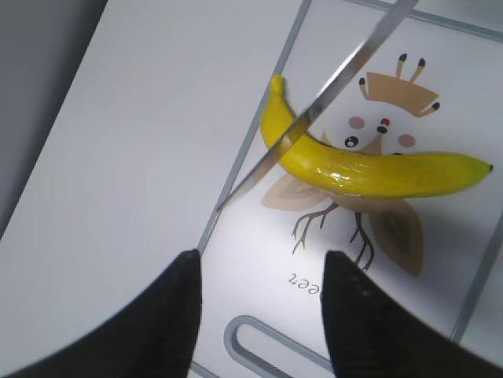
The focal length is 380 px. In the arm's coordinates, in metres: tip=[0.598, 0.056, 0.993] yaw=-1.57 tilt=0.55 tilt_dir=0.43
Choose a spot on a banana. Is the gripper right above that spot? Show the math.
Banana: pixel (338, 171)
Spot straight below the gripper: (319, 248)
Offset right in the image: about 0.018 m
Offset up in the image: about 0.061 m
Image right, in the arm's axes = (cos(yaw), sin(yaw)) = (cos(-1.57), sin(-1.57)) = (0.001, -1.000)
Image up, in the arm's axes = (-sin(yaw), cos(yaw)) = (1.000, 0.001)
Move = offset right * image right + offset up * image up = 0.018 * (0.001, -1.000) + 0.061 * (1.000, 0.001) = (0.061, -0.018) m
New position = tip + move = (0.598, 0.056) + (0.061, -0.018) = (0.659, 0.038) m
Distance to move = sqrt(0.061^2 + (-0.018)^2) = 0.064 m
Lined up (within 0.02 m)? 0.064 >= 0.02, so no
